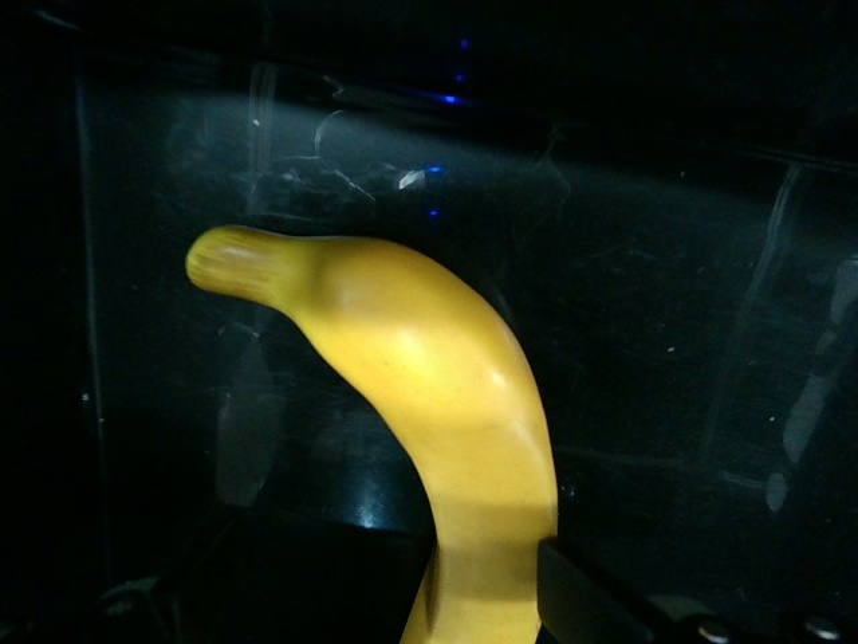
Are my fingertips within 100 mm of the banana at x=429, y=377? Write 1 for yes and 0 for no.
1
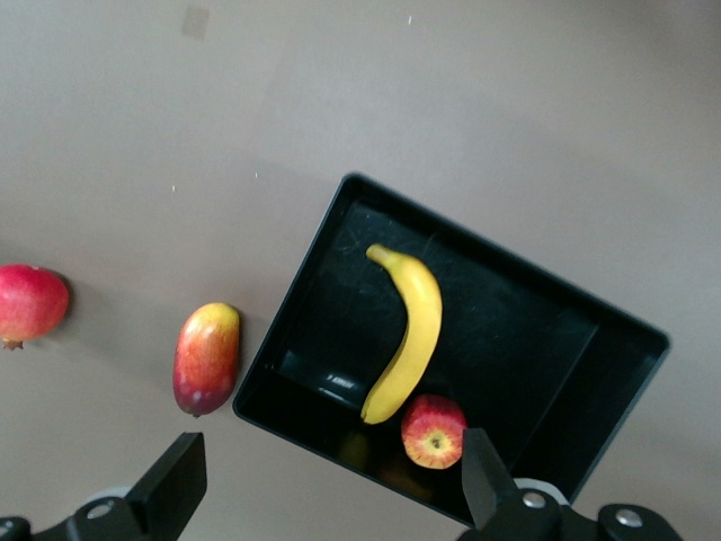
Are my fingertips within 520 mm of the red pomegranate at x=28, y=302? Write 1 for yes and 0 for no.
1
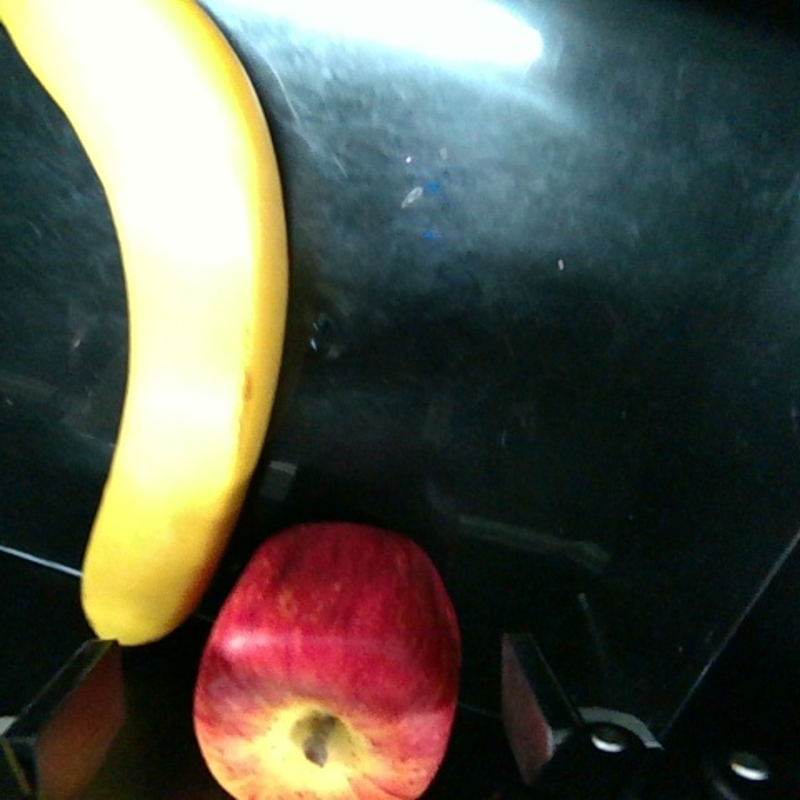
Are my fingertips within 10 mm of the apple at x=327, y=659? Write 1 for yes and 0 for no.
0
